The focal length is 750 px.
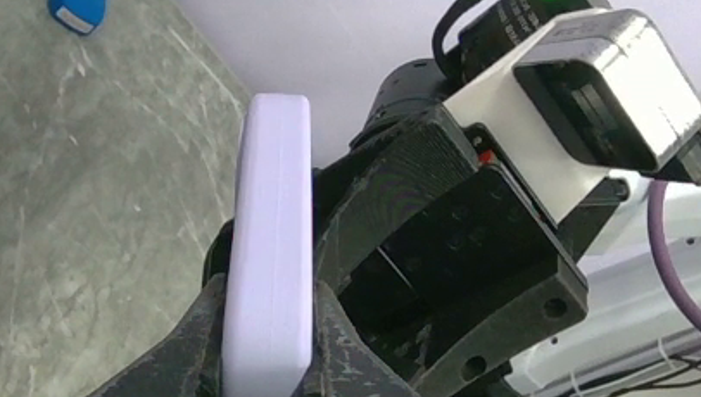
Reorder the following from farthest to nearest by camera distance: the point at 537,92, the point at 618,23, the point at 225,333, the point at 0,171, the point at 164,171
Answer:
the point at 164,171, the point at 0,171, the point at 537,92, the point at 618,23, the point at 225,333

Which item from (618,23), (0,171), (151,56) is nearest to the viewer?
(618,23)

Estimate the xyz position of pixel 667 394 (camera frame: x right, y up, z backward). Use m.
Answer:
(0.458, -0.285, -1.101)

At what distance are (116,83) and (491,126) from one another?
434 millimetres

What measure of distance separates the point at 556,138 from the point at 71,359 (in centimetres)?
31.9

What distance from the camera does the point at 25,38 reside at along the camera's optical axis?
53.8 cm

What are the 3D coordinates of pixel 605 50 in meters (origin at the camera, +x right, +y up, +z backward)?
(0.068, 0.040, -0.205)

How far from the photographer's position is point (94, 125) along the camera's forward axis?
552 mm

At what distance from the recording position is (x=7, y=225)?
1.454 ft

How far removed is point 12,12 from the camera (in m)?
0.541

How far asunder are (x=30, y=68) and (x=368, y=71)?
36.9cm

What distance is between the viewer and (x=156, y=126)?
61.5cm

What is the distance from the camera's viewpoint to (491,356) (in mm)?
248

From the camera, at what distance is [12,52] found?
52.0 centimetres

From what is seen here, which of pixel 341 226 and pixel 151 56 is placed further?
pixel 151 56

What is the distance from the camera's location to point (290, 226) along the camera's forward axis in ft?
0.375

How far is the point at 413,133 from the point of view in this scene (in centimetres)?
22.0

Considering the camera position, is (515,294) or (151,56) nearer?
(515,294)

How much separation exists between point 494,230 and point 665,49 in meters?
0.075

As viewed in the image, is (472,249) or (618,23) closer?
(618,23)

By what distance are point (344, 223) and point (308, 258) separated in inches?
4.48

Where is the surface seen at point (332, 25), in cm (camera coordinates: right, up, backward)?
(-2.0, 18.0, -77.8)

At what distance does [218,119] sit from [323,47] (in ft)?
0.522
